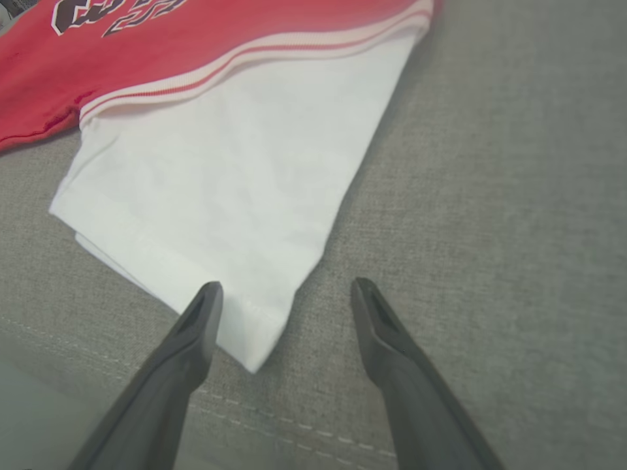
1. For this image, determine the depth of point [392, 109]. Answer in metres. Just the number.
0.109
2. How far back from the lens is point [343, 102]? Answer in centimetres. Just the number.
11.0
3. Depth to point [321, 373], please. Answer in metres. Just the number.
0.091
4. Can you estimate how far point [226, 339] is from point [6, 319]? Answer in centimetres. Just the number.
12.3
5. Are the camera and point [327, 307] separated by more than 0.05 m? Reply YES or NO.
YES
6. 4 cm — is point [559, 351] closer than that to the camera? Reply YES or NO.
NO
